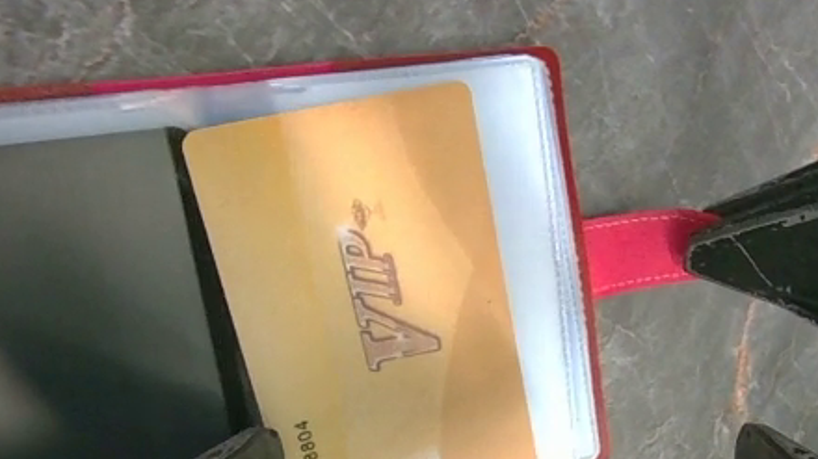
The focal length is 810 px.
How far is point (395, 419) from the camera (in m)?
0.160
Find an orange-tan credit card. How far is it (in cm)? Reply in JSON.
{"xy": [341, 186], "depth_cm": 14.9}
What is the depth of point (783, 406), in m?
0.290
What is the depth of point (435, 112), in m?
0.158
